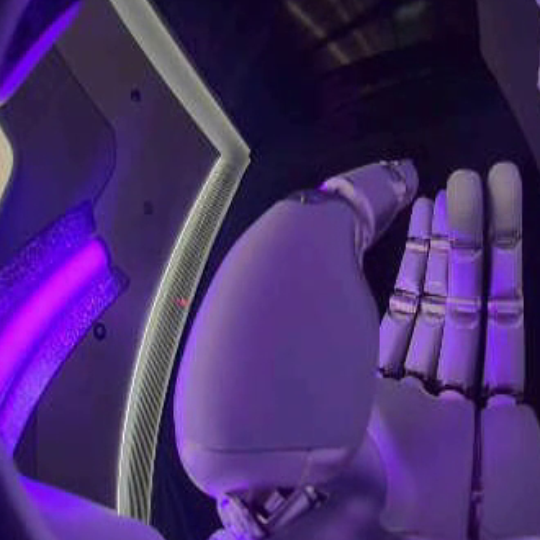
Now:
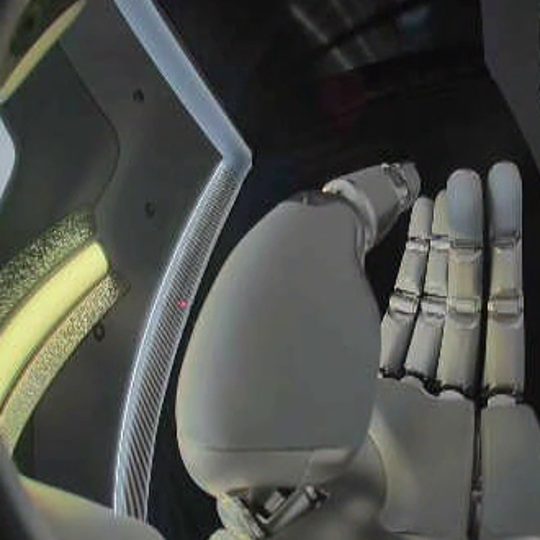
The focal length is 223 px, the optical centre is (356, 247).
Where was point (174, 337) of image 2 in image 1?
[174, 336]
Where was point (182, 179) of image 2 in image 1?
[180, 177]
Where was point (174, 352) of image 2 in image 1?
[174, 351]
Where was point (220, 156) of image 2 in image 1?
[218, 153]
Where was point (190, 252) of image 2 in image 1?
[189, 250]
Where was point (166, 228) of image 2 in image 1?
[164, 226]
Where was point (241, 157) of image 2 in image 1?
[239, 154]
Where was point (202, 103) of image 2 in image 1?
[199, 101]
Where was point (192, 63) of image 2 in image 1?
[189, 60]
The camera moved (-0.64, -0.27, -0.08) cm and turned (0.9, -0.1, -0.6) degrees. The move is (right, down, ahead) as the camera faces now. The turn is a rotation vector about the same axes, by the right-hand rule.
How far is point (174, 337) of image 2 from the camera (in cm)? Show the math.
Same point in image 1: (174, 336)
Lens distortion: too large to triangulate
Estimated depth ≈ 117.5 cm
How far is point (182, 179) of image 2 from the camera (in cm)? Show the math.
Same point in image 1: (180, 177)
Lens distortion: too large to triangulate
Estimated depth ≈ 129.1 cm
